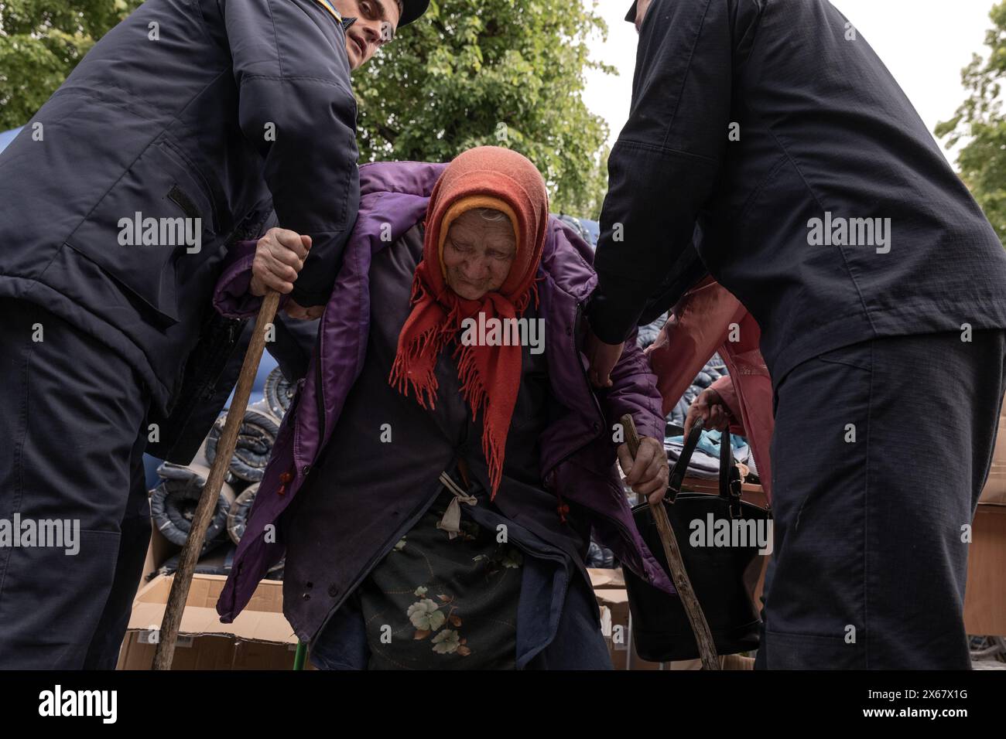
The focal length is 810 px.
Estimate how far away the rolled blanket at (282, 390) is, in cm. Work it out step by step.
Opposite edges: (277, 367), (280, 420)
True span ≈ 27.6 cm
Span in pixels = √((280 − 277)² + (420 − 367)²) = 53 px
Depth = focal length × true span ÷ span in pixels = 810 × 27.6 ÷ 53 = 421.8 cm
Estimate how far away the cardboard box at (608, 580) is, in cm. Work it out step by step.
Opposite edges: (589, 578), (623, 578)
True span ≈ 15.5 cm
Span in pixels = 623 − 589 = 34 px
Depth = focal length × true span ÷ span in pixels = 810 × 15.5 ÷ 34 = 369.3 cm
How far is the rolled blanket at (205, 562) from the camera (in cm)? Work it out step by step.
Opposite edges: (158, 569), (230, 568)
True span ≈ 35.3 cm
Span in pixels = √((230 − 158)² + (569 − 568)²) = 72 px
Depth = focal length × true span ÷ span in pixels = 810 × 35.3 ÷ 72 = 397.1 cm
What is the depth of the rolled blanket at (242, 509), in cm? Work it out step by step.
Opposite edges: (253, 483), (234, 543)
True span ≈ 30.6 cm
Span in pixels = √((253 − 234)² + (543 − 483)²) = 63 px
Depth = focal length × true span ÷ span in pixels = 810 × 30.6 ÷ 63 = 393.4 cm
